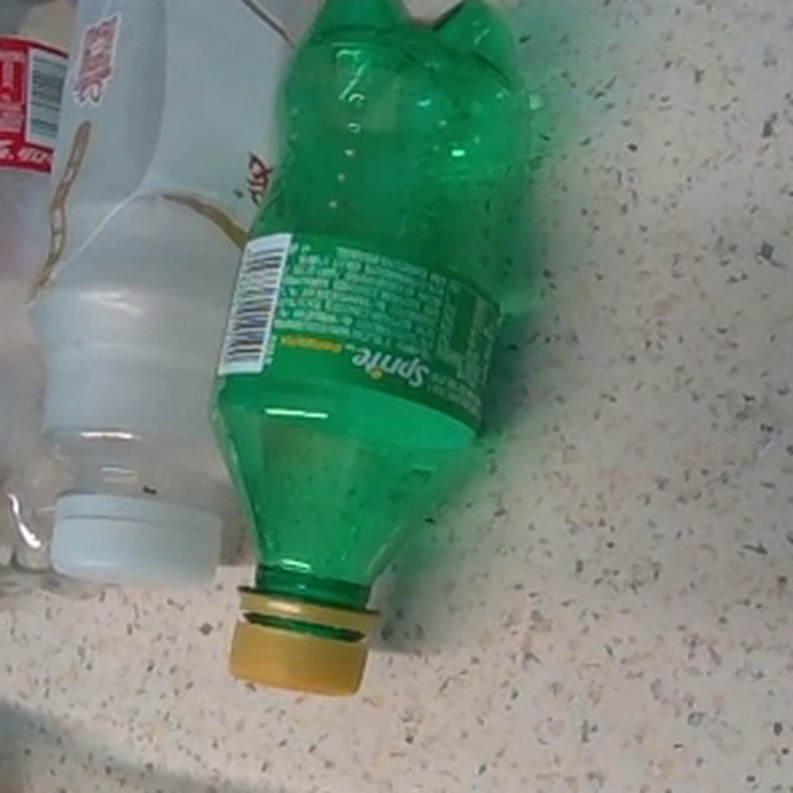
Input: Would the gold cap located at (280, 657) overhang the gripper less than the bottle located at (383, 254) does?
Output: Yes
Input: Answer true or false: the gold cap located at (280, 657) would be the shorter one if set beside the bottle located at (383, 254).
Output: True
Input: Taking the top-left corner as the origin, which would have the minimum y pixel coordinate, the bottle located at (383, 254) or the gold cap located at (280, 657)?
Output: The bottle
